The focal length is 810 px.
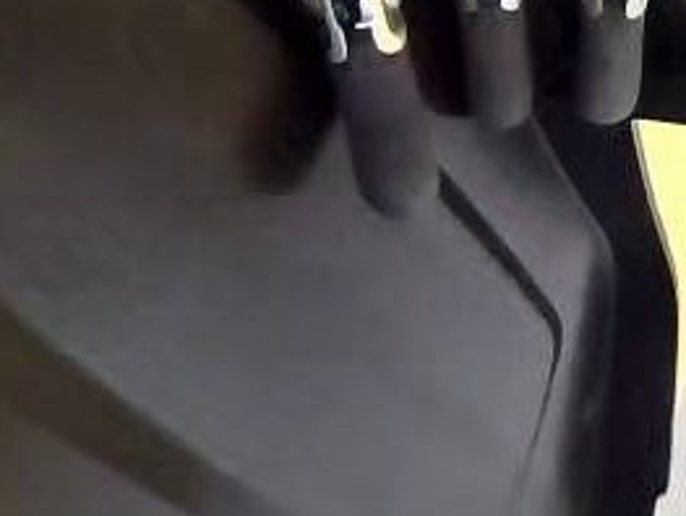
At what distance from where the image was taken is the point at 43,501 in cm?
12.6

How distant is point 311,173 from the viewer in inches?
5.90

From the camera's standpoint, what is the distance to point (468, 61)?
0.138 m

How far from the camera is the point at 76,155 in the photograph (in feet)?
0.400

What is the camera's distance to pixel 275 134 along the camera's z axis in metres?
0.143

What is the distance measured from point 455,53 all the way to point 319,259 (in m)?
0.045

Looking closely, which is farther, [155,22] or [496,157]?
[496,157]

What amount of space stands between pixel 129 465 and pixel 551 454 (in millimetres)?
128

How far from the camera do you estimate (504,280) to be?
7.64 inches

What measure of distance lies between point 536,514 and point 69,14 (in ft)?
0.567

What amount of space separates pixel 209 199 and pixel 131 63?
0.078 feet

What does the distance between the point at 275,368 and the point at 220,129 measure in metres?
0.043

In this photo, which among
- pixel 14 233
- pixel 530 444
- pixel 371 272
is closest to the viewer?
pixel 14 233

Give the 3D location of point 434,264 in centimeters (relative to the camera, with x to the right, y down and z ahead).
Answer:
(2.0, 0.1, 17.6)

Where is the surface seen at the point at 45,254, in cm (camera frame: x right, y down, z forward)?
(-3.8, -0.1, 12.2)

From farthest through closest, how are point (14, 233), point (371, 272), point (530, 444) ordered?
point (530, 444) → point (371, 272) → point (14, 233)

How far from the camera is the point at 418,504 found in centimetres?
18.4

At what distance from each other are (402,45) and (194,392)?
0.064 metres

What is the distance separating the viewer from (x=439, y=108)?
6.02 inches

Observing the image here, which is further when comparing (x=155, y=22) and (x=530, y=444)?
(x=530, y=444)

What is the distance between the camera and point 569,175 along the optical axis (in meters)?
0.206

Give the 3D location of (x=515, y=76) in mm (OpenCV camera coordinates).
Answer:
(29, -32, 138)
